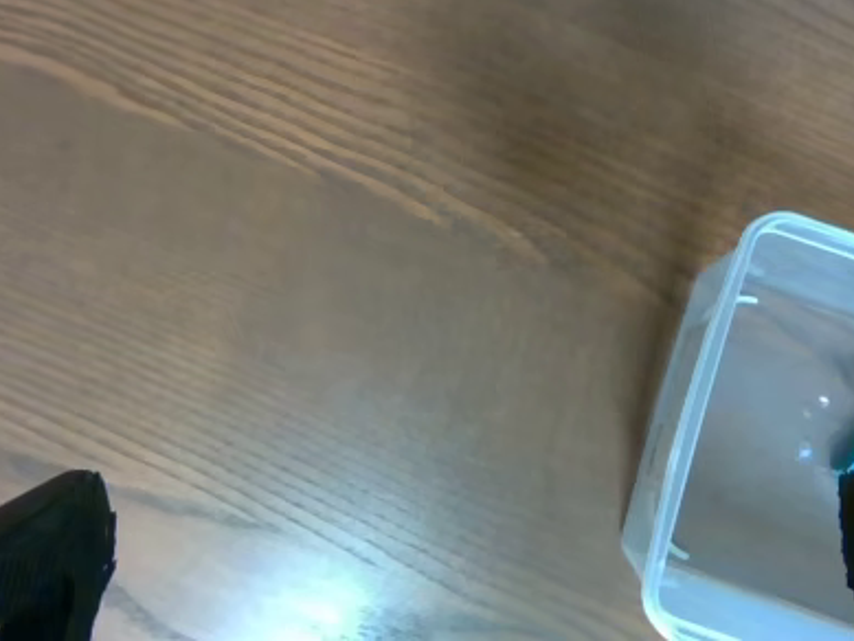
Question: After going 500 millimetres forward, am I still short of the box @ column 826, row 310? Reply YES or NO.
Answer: NO

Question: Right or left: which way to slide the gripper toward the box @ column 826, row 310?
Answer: right

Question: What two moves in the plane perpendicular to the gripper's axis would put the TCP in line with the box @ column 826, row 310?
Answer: right 184 millimetres and down 137 millimetres

